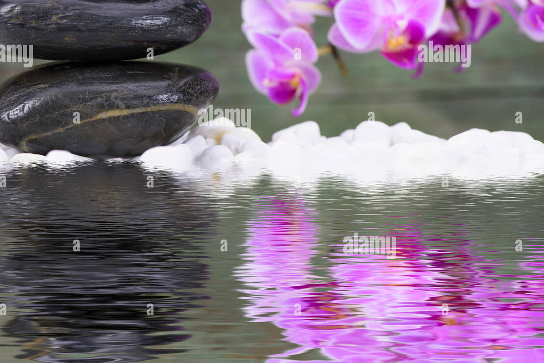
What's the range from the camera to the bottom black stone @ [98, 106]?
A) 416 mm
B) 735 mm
A
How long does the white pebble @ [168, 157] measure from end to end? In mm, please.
19 mm
